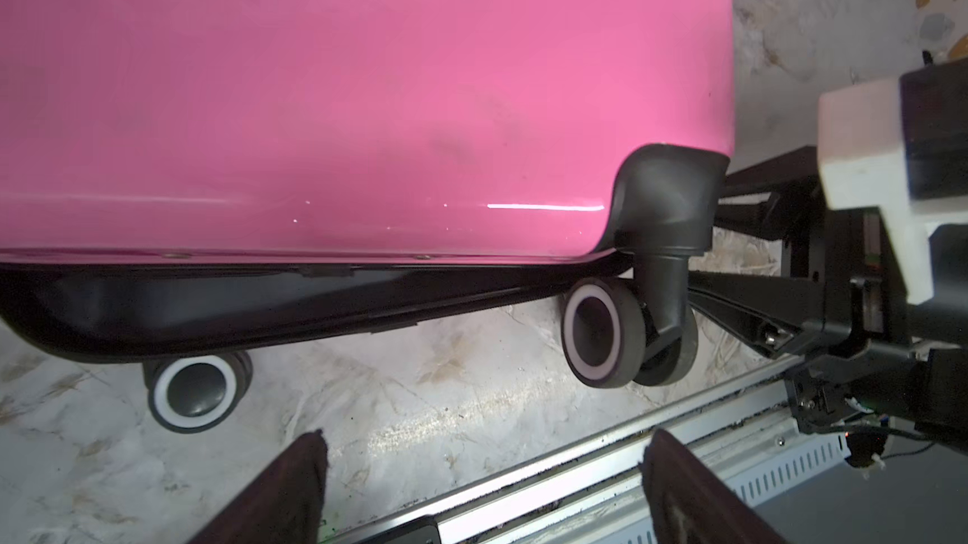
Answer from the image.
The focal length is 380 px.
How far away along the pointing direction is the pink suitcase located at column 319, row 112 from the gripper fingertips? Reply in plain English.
In the pointing direction, the distance still to close between the jaws and the pink suitcase located at column 319, row 112 is 0.073 metres.
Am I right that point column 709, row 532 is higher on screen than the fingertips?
Nope.
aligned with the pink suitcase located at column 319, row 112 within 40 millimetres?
Nope
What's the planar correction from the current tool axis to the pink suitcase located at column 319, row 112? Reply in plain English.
The in-plane displacement from the gripper axis to the pink suitcase located at column 319, row 112 amounts to 0.059 metres left and 0.064 metres up.
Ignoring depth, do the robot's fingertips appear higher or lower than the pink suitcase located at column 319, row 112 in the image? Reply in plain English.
The robot's fingertips are lower in the image.
